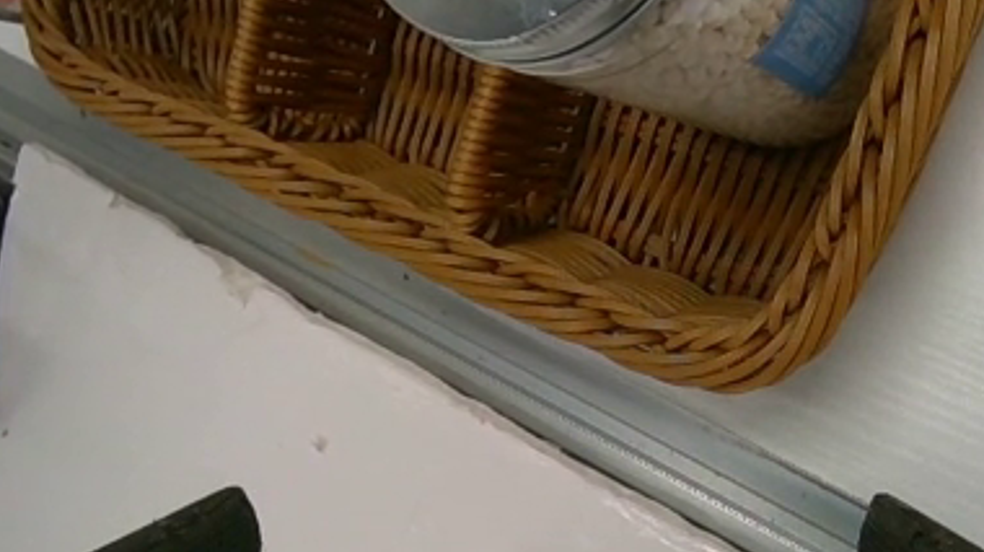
Q1. Would the gripper still be short of the wicker tray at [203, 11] after advancing 10 cm in the direction it points? Answer in JSON.
A1. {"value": true}

Q2. Is the wicker tray on the gripper's right or left side? Answer in JSON.
A2. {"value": "left"}

